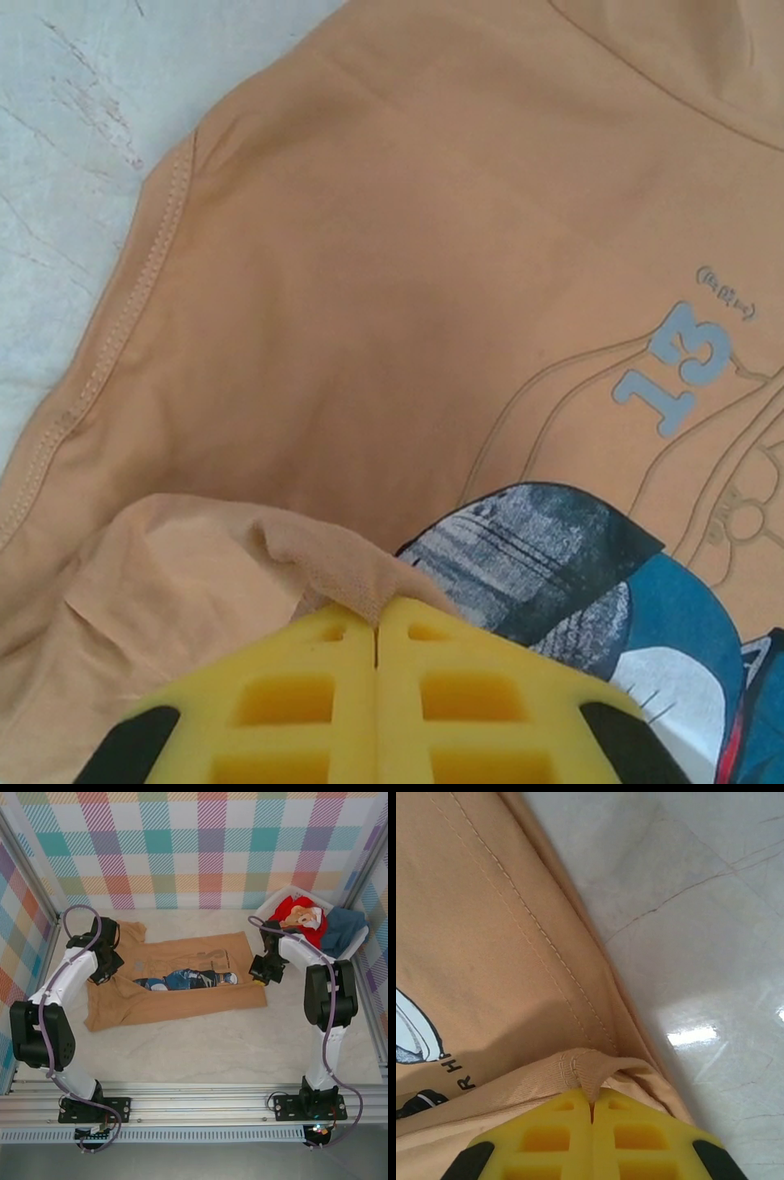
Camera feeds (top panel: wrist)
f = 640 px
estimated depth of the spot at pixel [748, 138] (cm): 23.4
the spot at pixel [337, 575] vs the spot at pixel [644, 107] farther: spot at pixel [644, 107]
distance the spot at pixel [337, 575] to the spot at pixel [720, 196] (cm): 21.2
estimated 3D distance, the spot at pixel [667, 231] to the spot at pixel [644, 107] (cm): 4.4
